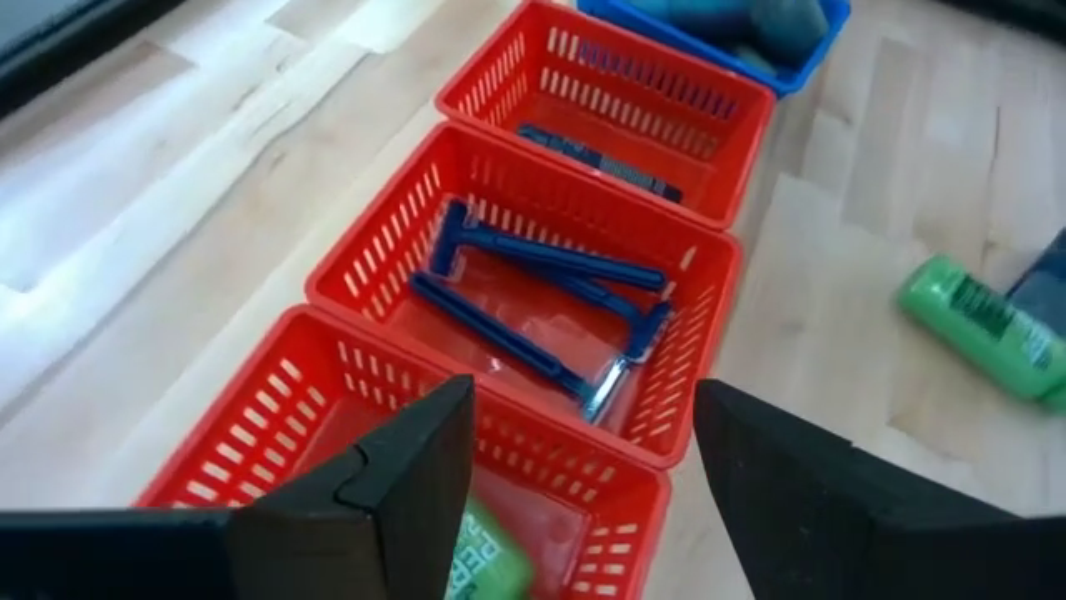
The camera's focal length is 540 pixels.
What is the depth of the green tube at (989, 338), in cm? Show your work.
True span ~ 3.5 cm
Edge pixels: (972, 361), (1015, 306)
Span in pixels = sqrt((1015 - 972)**2 + (361 - 306)**2) = 70 px
Distance from the camera = focal length * true span / span in pixels = 540 * 3.5 / 70 = 27.0 cm
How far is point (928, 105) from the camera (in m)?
0.395
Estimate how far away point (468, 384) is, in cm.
10.2
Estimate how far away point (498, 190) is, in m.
0.270
